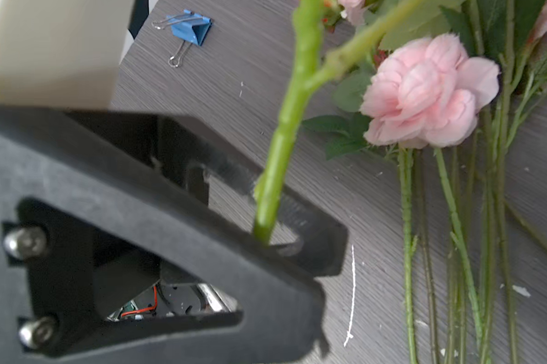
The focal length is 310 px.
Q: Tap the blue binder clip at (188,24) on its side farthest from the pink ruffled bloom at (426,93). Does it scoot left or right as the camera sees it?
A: right
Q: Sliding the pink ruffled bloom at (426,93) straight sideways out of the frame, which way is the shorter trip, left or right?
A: right
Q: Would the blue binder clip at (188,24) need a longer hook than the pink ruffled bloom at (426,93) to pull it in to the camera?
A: yes
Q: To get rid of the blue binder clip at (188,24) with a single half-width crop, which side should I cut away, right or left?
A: left
